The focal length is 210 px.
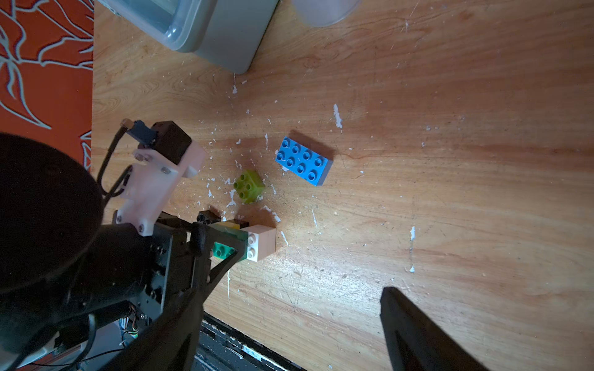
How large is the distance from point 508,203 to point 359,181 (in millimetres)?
120

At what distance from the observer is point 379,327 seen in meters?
0.22

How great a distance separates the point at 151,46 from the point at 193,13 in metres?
0.34

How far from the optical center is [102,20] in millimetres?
564

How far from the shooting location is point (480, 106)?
0.18 m

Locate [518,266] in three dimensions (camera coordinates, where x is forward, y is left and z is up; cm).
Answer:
(16.8, -18.4, -6.4)

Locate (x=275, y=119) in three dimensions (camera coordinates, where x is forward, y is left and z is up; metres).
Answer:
(0.285, 0.020, 0.079)

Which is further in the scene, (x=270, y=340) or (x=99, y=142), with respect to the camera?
(x=99, y=142)

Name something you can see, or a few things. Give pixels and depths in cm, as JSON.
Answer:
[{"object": "blue brick", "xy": [303, 161], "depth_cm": 24.1}]

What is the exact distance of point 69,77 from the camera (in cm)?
58.8

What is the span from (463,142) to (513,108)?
40mm

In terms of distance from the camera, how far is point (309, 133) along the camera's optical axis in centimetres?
26.0

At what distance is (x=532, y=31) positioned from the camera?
16.5cm

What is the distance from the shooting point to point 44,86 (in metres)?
0.55

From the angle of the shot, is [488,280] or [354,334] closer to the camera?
[488,280]

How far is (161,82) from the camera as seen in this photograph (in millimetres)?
422

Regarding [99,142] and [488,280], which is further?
[99,142]

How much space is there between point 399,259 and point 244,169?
0.23 meters
